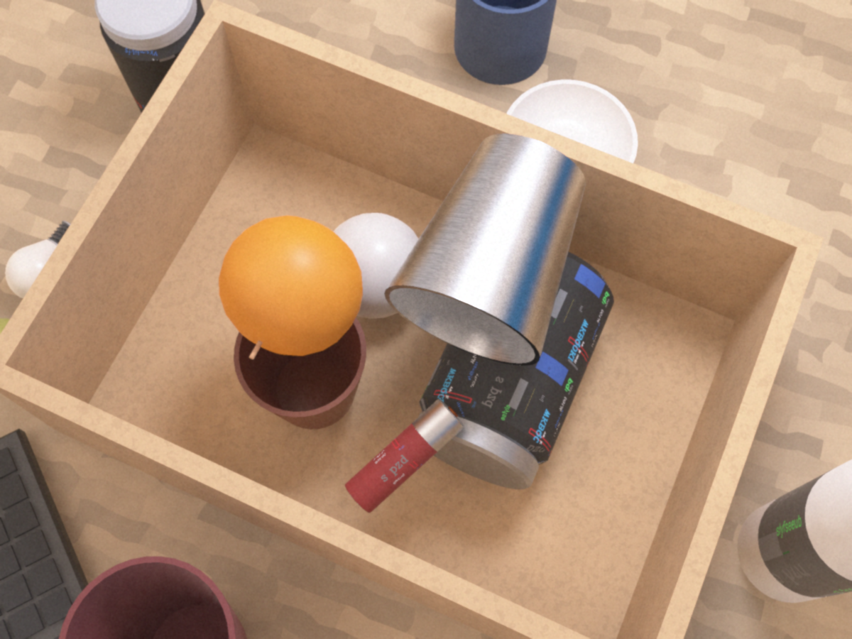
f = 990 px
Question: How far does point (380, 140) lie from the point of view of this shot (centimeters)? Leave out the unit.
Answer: 64.1

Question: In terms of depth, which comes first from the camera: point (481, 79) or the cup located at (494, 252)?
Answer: cup located at (494, 252)

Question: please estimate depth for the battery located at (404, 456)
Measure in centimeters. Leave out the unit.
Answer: 52.9

